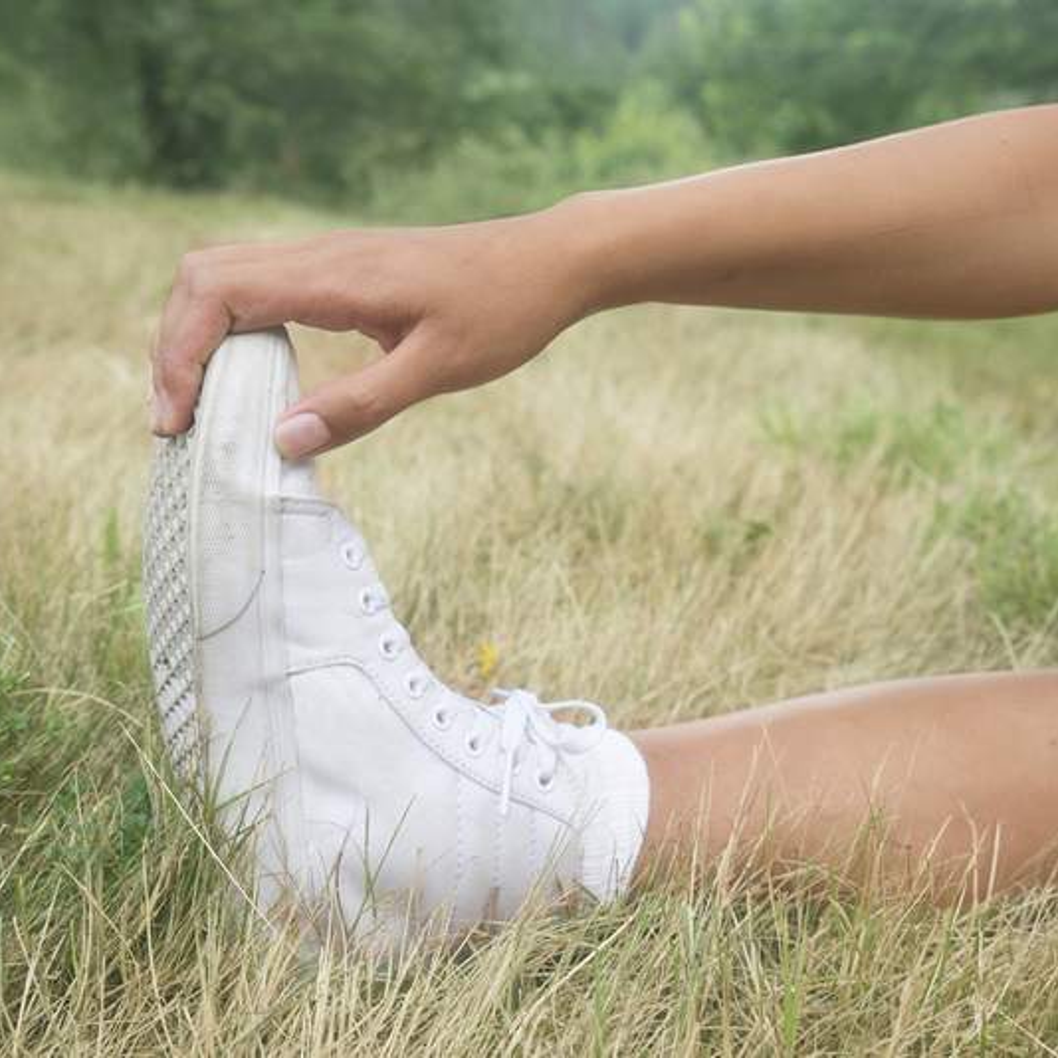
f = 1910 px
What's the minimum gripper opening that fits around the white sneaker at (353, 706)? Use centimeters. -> 10.9
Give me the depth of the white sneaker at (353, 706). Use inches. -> 32.6
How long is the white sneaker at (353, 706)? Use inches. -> 9.8
